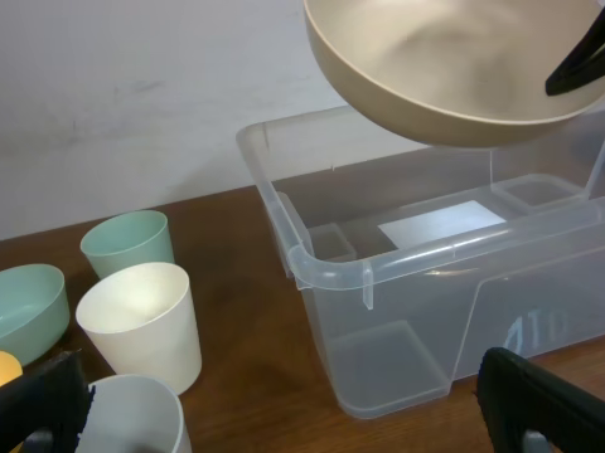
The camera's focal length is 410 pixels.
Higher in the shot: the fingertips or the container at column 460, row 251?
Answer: The container at column 460, row 251 is higher in the shot.
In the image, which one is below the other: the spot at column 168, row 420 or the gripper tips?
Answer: The spot at column 168, row 420 appears below the gripper tips in the image.
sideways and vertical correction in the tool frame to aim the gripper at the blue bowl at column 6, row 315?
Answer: The in-plane displacement from the gripper axis to the blue bowl at column 6, row 315 amounts to 288 millimeters to the left and 192 millimeters down.
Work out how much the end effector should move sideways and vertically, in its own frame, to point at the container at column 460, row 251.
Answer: It's 83 millimeters to the right and 23 millimeters down.
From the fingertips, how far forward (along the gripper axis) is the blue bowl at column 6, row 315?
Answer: 263 millimeters from the fingertips.
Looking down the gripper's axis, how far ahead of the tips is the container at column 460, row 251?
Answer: That'd be 99 millimeters.
